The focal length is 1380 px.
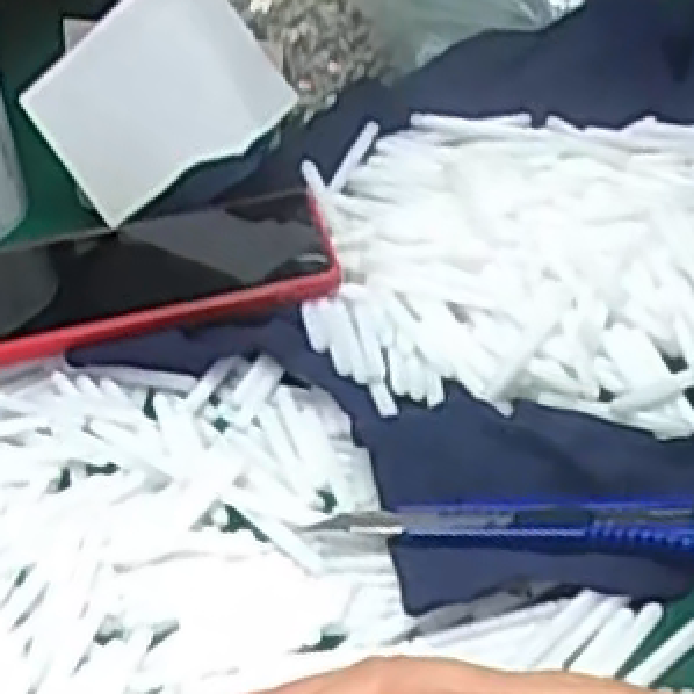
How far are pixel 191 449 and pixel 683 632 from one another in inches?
7.34

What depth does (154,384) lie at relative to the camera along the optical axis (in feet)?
1.788

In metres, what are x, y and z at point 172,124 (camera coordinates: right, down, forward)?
(-0.078, -0.101, 0.635)

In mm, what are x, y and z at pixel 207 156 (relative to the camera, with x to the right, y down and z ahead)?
(-62, -85, 625)

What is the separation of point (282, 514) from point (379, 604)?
5.4 cm

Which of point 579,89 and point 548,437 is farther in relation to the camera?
point 579,89

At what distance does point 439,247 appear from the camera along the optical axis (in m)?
0.574

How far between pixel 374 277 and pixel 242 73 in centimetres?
12.0

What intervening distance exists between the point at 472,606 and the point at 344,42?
0.322 m

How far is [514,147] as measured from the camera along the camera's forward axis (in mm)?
631

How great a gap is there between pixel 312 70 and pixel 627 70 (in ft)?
0.492

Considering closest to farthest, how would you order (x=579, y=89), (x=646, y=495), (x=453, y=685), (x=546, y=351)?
(x=453, y=685), (x=646, y=495), (x=546, y=351), (x=579, y=89)

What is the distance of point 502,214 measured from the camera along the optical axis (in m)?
0.587

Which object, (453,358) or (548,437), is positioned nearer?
(548,437)

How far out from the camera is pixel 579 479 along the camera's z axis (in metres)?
0.465

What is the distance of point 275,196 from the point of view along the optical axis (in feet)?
2.014

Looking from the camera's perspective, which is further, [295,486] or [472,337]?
[472,337]

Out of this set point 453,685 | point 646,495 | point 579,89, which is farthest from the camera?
point 579,89

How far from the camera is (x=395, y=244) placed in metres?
0.581

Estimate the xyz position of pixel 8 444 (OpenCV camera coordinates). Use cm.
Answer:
(-12.7, 3.7, 52.5)

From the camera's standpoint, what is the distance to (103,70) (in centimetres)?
64.4

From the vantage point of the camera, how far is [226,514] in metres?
0.479

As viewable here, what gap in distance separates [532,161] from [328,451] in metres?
0.191
